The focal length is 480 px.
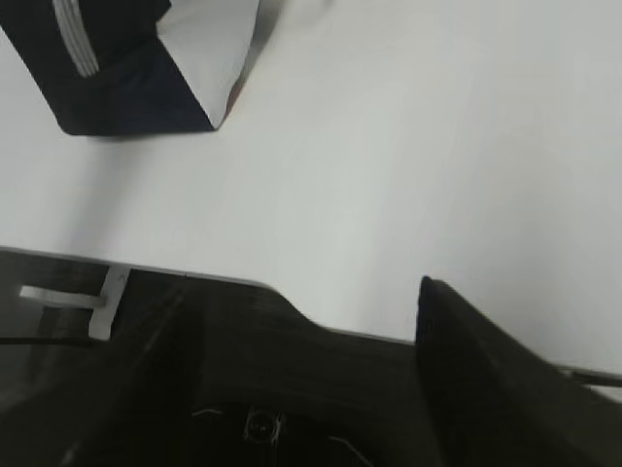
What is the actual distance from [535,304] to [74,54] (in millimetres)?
343

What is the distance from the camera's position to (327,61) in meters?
0.428

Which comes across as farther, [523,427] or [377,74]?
[377,74]

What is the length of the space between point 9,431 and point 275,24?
45.3 centimetres

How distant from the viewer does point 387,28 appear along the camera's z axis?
0.429 m

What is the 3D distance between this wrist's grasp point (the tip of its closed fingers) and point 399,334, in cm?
20.6

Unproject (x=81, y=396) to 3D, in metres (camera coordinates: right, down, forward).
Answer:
(-0.035, 0.027, 0.073)

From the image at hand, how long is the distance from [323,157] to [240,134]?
80mm

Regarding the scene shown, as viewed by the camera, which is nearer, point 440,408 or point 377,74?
point 440,408

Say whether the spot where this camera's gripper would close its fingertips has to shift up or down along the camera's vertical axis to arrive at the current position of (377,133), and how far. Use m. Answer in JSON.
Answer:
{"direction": "up", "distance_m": 0.091}

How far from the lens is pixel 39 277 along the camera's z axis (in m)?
1.318

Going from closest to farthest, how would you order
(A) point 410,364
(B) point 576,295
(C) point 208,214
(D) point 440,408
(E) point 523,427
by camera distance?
1. (E) point 523,427
2. (D) point 440,408
3. (B) point 576,295
4. (C) point 208,214
5. (A) point 410,364

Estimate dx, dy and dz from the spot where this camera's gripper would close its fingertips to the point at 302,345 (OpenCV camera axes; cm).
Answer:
(-2.3, 27.3, 97.5)

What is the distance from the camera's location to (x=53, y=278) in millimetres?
1359

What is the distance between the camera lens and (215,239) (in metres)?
0.374

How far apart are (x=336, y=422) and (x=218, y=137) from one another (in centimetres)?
79.1

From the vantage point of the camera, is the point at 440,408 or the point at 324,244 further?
the point at 324,244

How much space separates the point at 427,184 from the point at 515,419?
0.969 ft

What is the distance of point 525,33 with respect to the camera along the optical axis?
0.392 metres

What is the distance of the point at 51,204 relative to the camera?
0.423 meters

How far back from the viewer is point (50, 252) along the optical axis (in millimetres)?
402

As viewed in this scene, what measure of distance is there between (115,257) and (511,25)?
37.6cm

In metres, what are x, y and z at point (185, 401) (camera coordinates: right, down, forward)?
(-0.028, 0.041, 0.107)

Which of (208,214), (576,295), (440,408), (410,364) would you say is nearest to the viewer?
(440,408)

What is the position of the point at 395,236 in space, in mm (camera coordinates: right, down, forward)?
(59, 15, 342)

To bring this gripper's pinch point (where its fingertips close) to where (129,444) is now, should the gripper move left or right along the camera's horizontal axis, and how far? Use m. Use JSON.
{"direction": "left", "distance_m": 0.028}

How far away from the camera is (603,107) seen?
348 mm
